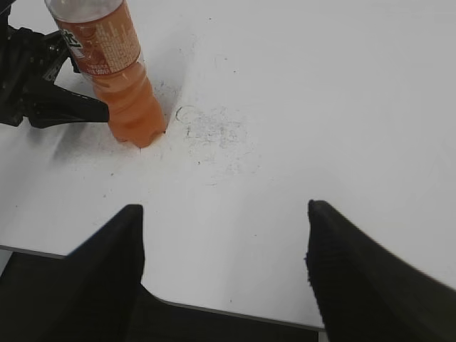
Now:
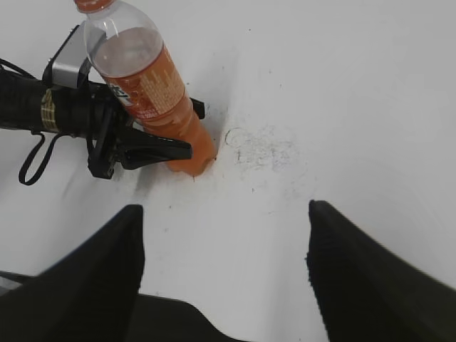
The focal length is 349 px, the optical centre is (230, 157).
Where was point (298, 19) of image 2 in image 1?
[256, 14]
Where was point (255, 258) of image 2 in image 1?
[195, 226]
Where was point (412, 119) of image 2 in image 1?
[348, 112]
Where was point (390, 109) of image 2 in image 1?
[330, 102]
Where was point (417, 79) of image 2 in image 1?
[356, 79]
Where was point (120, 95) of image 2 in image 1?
[72, 44]
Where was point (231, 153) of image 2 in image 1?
[181, 128]
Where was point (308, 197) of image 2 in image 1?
[250, 173]
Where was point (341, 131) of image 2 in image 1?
[286, 117]
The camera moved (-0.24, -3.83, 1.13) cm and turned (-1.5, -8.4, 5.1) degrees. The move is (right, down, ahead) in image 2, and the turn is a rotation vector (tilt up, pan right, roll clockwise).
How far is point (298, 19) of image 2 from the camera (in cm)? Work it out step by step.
In image 1: (256, 14)
Lens distortion: small
Corrected for the turn = (256, 14) rotated by (1.5, 8.4, -5.1) degrees = (295, -4)
Parallax in y = -4 - 19 = -23 px
Pixels from centre = -4 - 157 = -161 px
Depth = (focal length · move down - pixels from centre · move ahead) / parallax = (349 · (-3.83) - (-161) · 1.13) / (-23) = (-1336.67 - (-181.93)) / (-23) = -1154.74 / (-23) = 50.2 cm
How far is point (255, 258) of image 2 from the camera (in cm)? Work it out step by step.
In image 1: (195, 226)
Lens distortion: small
Corrected for the turn = (195, 226) rotated by (1.5, 8.4, -5.1) degrees = (252, 217)
Parallax in y = 217 - 258 = -41 px
Pixels from centre = 217 - 157 = 60 px
Depth = (focal length · move down - pixels from centre · move ahead) / parallax = (349 · (-3.83) - 60 · 1.13) / (-41) = (-1336.67 - 67.8) / (-41) = -1404.47 / (-41) = 34.3 cm
